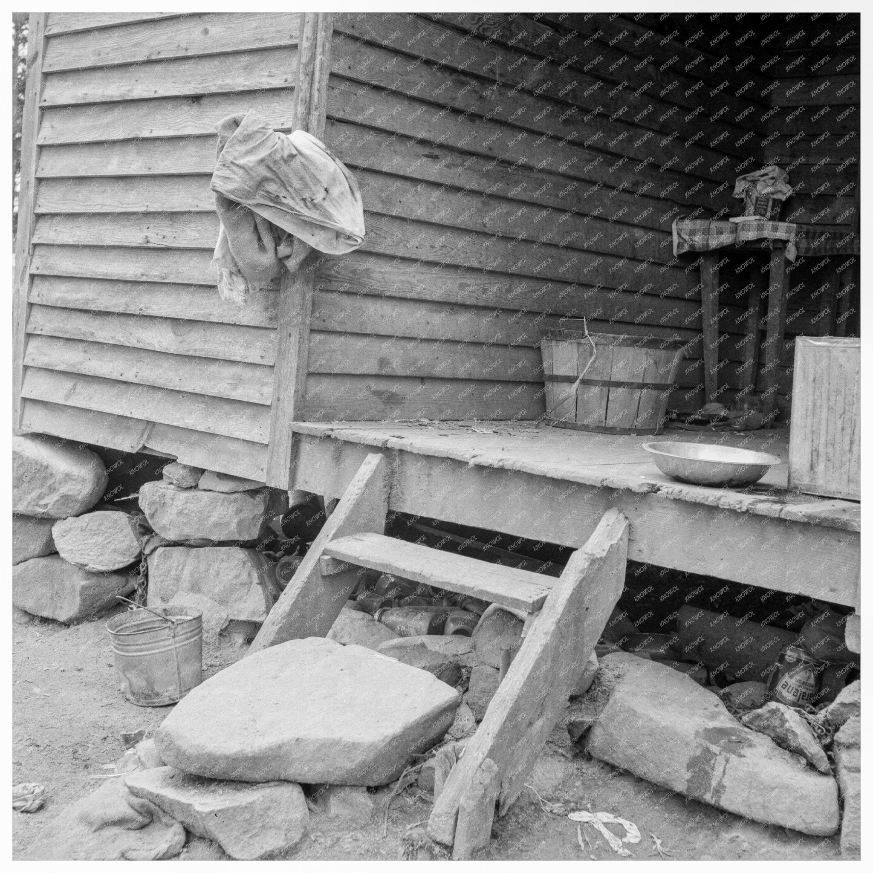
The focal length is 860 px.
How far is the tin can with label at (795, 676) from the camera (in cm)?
312.3
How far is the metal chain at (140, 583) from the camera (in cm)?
525.8
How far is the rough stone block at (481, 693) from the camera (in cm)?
344.3
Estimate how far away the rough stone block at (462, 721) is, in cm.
324.2
